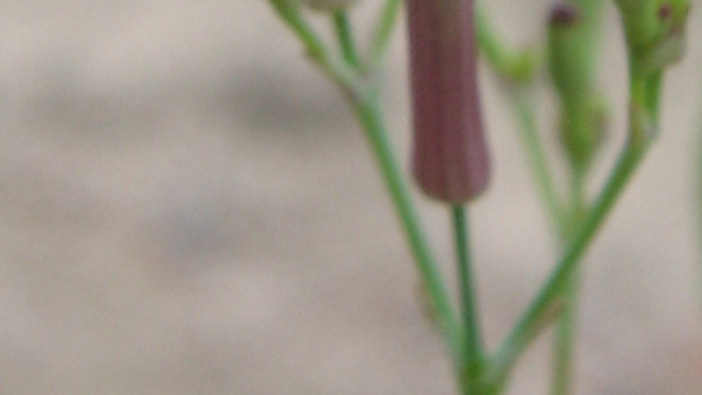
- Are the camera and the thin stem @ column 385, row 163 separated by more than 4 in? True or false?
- false
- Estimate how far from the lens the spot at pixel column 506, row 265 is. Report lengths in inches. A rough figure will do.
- 5 in
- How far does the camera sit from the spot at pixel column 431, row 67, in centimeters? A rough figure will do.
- 6 cm
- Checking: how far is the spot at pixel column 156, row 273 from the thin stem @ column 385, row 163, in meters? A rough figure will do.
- 0.07 m
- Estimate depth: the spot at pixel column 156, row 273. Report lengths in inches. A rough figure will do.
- 5 in
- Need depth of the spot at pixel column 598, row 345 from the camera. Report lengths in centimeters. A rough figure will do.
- 13 cm
